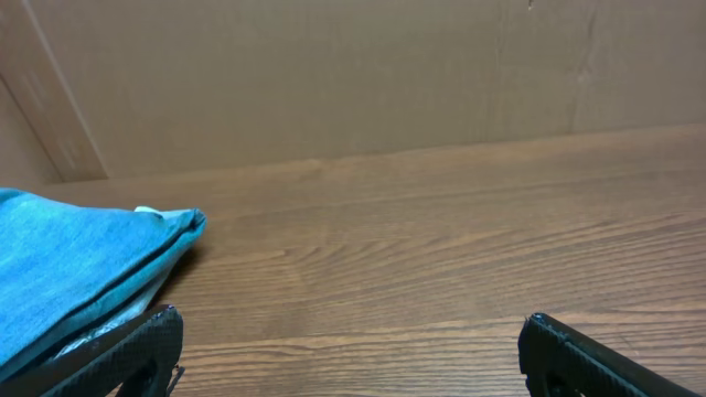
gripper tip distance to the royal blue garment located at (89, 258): 33.6 cm
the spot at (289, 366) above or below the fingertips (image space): below
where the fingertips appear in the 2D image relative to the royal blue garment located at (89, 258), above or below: below
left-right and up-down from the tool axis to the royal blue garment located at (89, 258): left by 24.4 cm / down by 12.0 cm
